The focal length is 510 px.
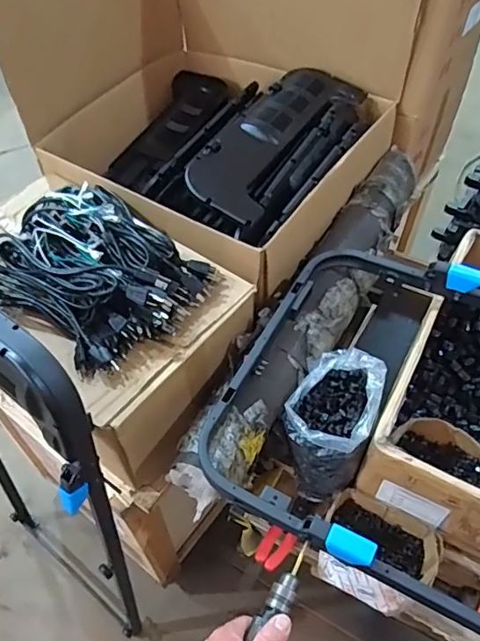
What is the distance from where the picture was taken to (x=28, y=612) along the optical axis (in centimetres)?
138.3

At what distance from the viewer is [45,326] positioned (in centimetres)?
83.9

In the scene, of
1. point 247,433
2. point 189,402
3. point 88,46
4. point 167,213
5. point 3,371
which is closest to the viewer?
point 3,371

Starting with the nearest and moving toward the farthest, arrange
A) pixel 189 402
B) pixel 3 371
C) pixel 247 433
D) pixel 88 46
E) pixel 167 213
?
pixel 3 371 → pixel 247 433 → pixel 189 402 → pixel 167 213 → pixel 88 46

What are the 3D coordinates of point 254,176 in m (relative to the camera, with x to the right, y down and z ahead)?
(0.024, -0.263, 0.981)

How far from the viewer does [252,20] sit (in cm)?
122.6

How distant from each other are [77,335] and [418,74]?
85.7 centimetres

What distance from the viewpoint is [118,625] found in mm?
1362

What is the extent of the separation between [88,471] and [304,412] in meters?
0.349

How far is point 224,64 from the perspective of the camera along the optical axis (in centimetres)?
131.8

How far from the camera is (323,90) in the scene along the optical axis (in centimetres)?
113.2

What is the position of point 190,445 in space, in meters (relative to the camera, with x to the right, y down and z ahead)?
(-0.073, 0.185, 0.738)

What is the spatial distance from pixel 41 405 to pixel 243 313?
1.203 ft

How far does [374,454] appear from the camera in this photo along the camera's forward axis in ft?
2.470

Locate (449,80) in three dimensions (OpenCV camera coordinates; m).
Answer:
(0.458, -0.522, 1.218)

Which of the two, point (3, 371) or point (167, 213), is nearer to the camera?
point (3, 371)

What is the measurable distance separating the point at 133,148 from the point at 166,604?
119.6cm

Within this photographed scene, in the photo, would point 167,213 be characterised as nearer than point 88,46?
Yes

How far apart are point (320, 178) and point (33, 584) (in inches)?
53.46

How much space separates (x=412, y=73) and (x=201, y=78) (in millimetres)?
520

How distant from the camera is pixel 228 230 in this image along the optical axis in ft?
3.110

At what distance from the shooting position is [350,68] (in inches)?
45.98

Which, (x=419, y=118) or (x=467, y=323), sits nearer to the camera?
(x=467, y=323)
